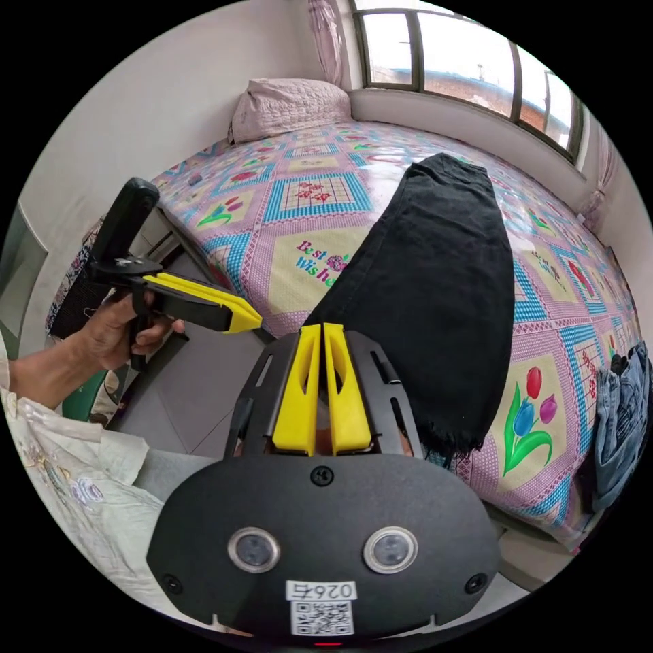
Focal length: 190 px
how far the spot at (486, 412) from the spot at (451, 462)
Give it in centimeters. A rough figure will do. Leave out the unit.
8
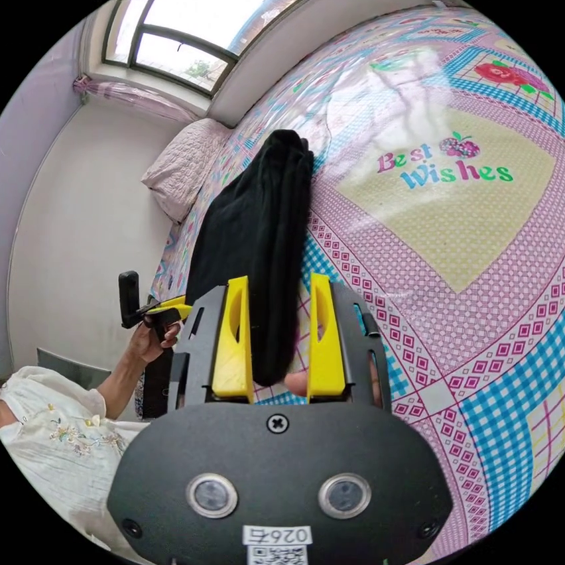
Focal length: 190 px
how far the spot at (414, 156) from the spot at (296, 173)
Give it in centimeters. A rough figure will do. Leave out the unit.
15
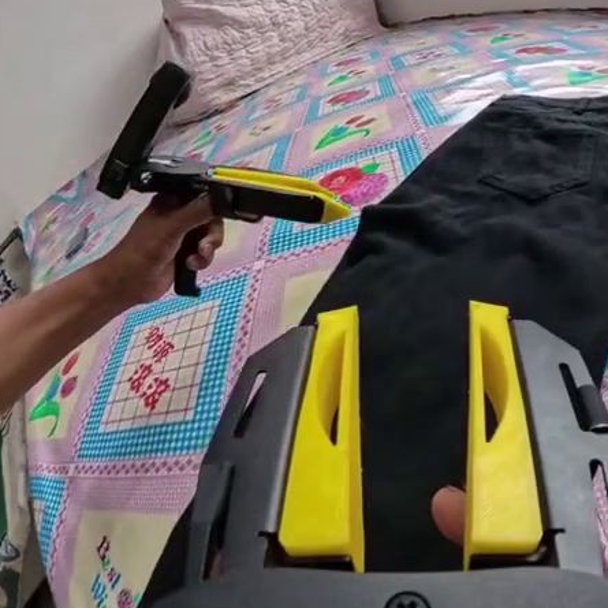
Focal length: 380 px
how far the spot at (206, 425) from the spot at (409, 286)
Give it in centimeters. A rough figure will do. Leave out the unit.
26
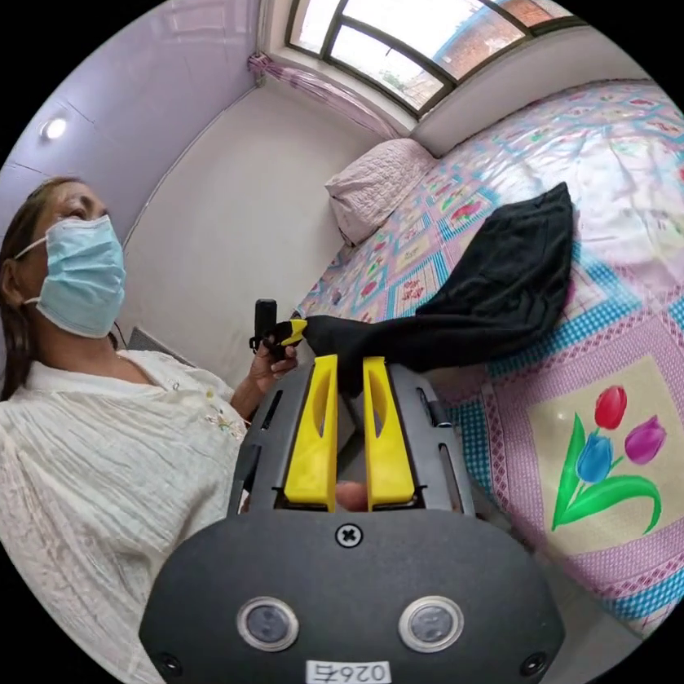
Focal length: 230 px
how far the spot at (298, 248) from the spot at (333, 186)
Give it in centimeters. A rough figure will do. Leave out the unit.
71
